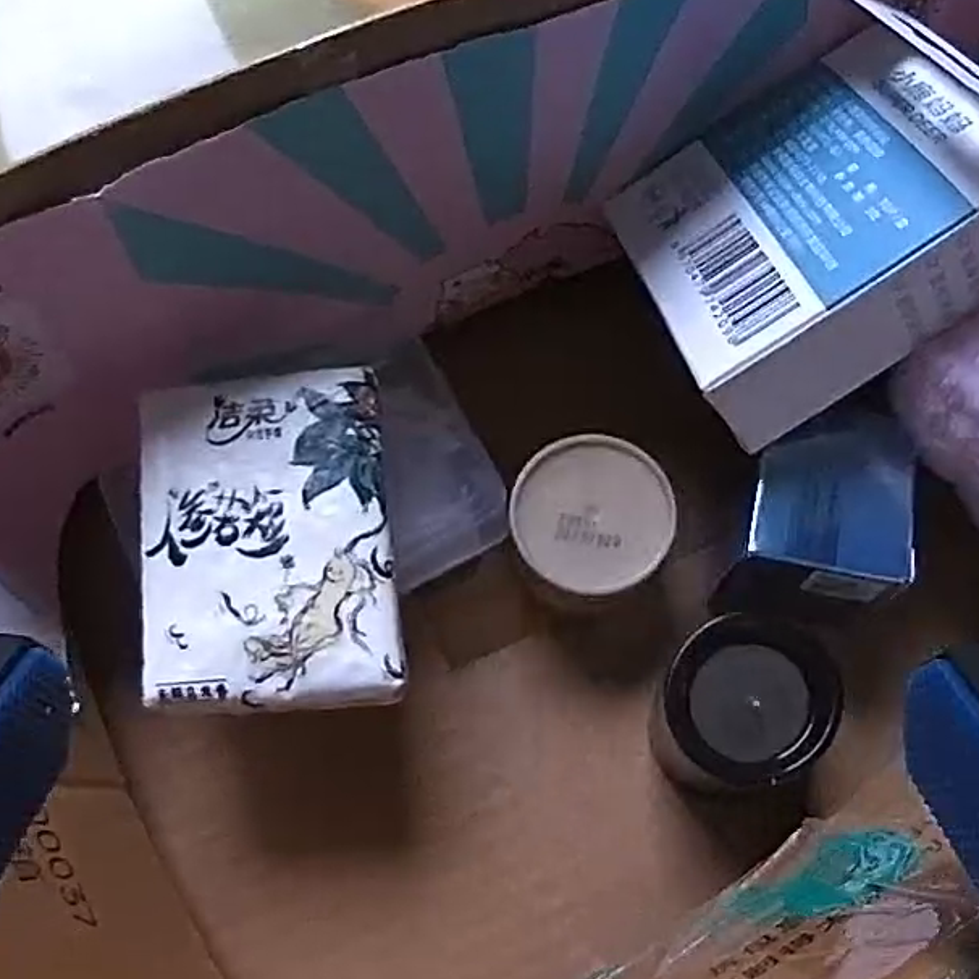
If the small dark blue box at (x=827, y=509) must end up exactly halfway across the photo, which way does it travel, right or left? left
Which side edge of the image is the small dark blue box at (x=827, y=509) close to, right or left? right
Someone behind the camera has a finger on the beige round jar at (x=593, y=512). Should I tell them to slide it right or left to reach the black round jar at (x=745, y=722)? right
Suppose the black round jar at (x=745, y=722) stays put and the beige round jar at (x=593, y=512) is blown away from it. Would the beige round jar at (x=593, y=512) drift to the right in the photo? no
